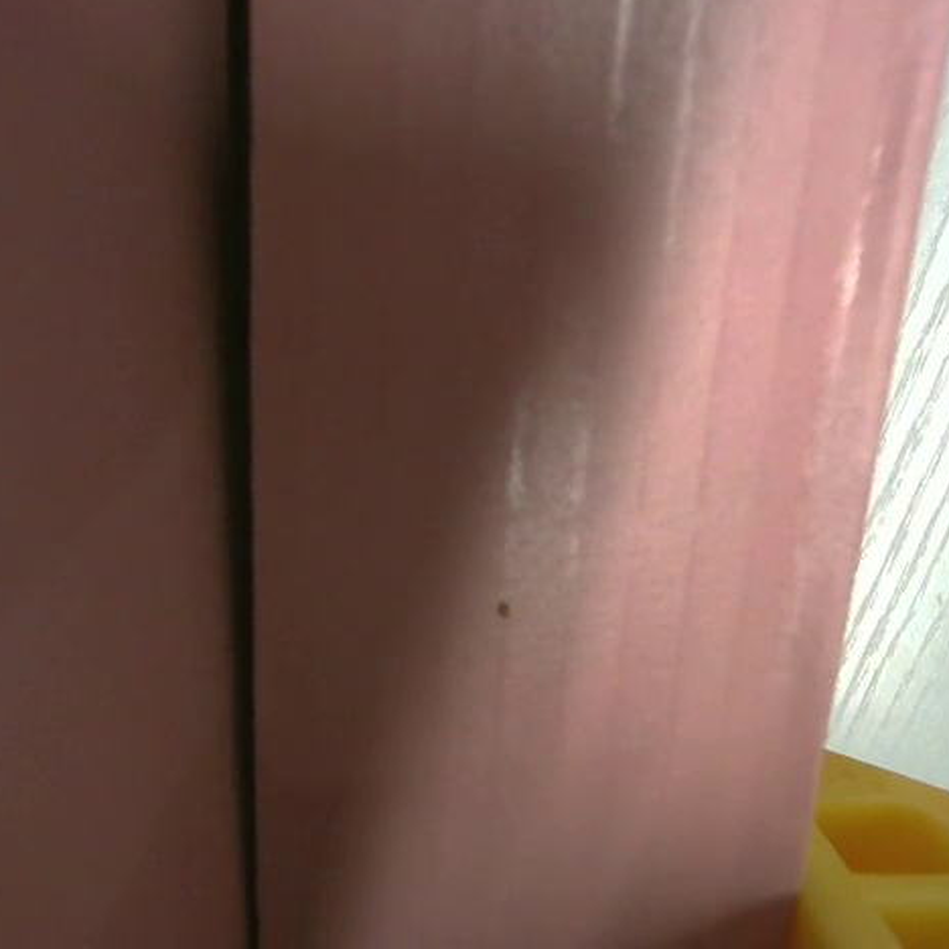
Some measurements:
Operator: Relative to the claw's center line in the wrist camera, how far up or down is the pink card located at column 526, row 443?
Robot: Up 5.2 cm.
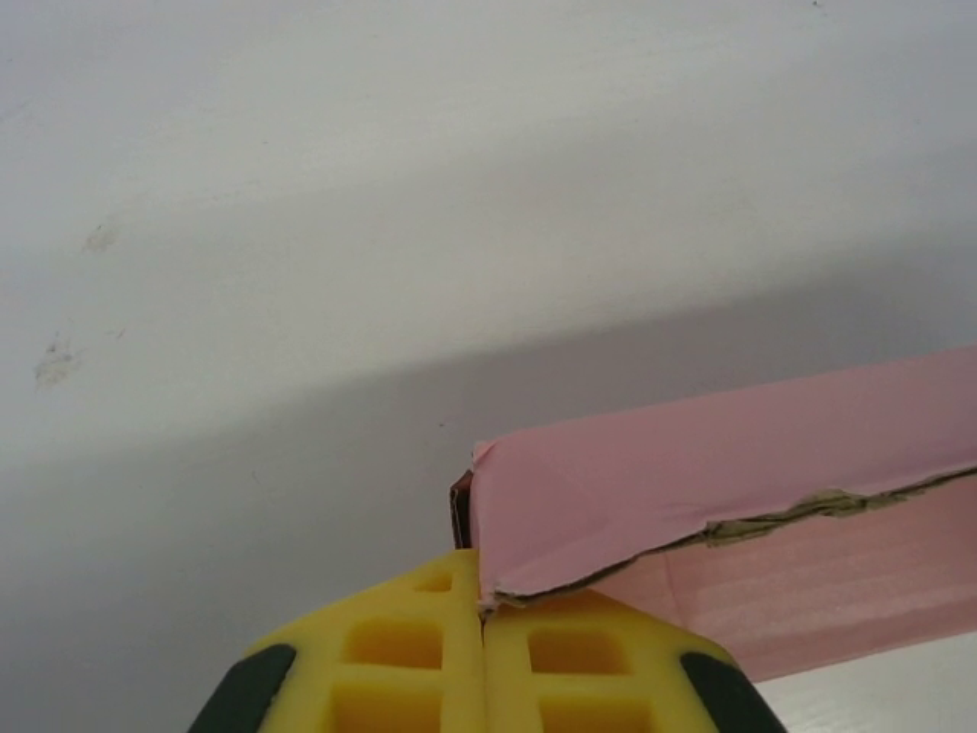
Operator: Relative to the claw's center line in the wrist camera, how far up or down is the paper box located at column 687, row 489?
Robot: Up 1.9 cm.
